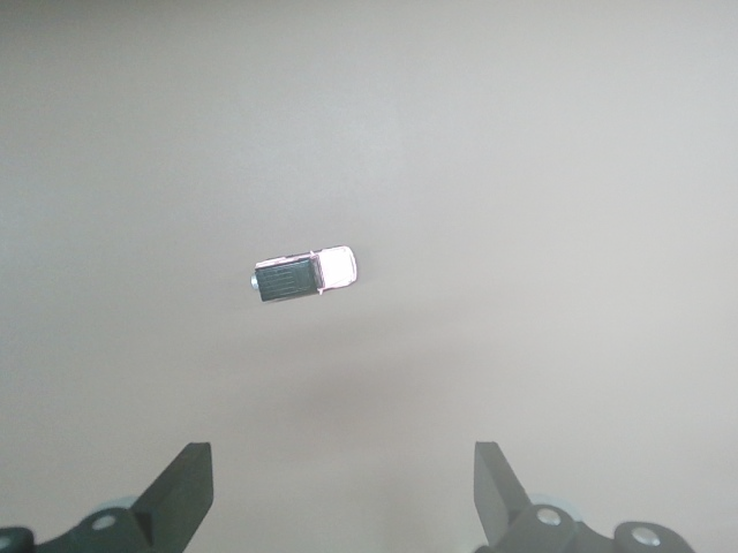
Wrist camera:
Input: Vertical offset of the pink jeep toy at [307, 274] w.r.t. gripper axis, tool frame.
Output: 36 mm up
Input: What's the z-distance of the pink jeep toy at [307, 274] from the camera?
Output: 557 mm
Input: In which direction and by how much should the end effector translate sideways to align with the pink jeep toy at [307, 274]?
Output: 72 mm left
